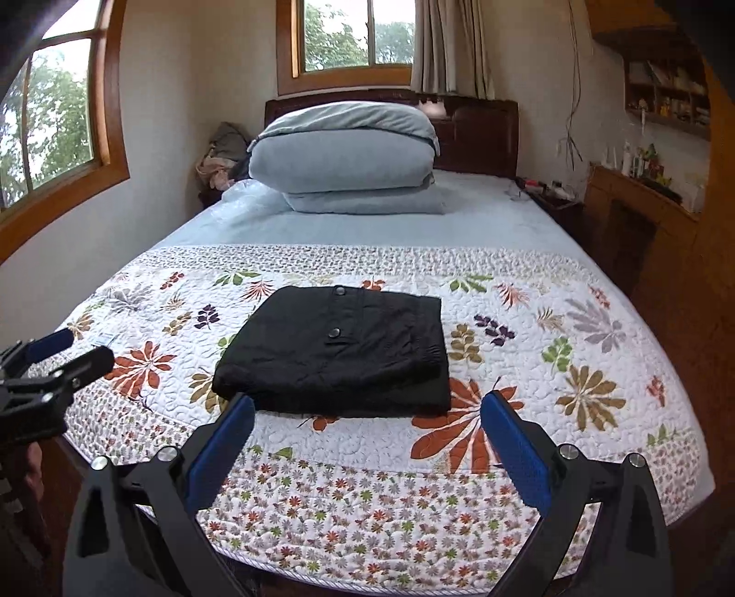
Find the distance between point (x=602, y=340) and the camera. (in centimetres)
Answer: 43.0
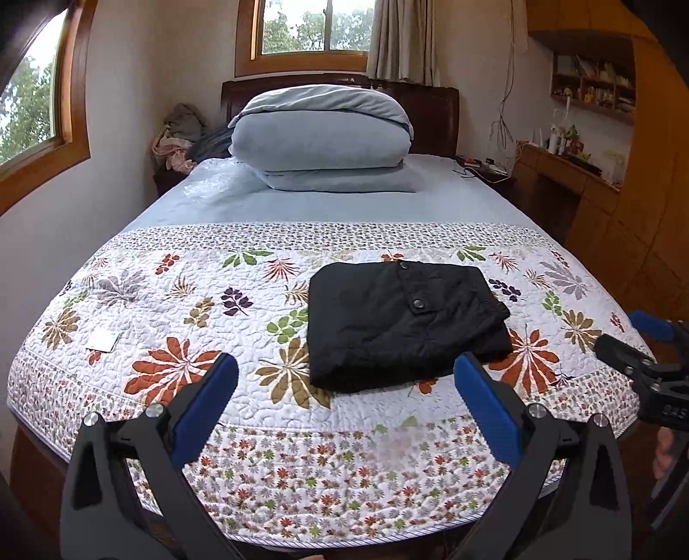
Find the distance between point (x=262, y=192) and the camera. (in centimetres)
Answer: 104.1
